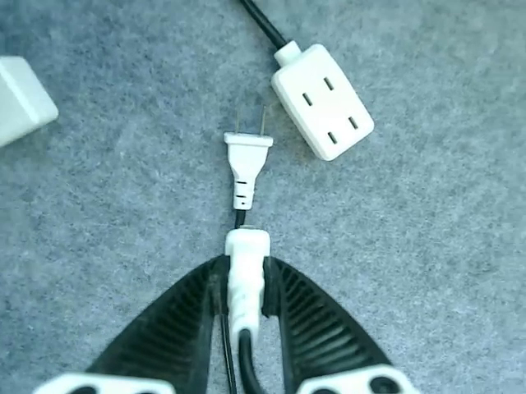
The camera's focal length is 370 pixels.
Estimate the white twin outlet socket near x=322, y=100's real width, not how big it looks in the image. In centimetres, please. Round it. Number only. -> 3
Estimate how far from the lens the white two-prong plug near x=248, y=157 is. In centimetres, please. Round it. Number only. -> 19
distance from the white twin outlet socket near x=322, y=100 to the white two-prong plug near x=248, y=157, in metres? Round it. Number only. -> 0.05
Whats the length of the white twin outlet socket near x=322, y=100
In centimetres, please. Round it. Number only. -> 5
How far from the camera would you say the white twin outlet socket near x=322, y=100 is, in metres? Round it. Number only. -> 0.17
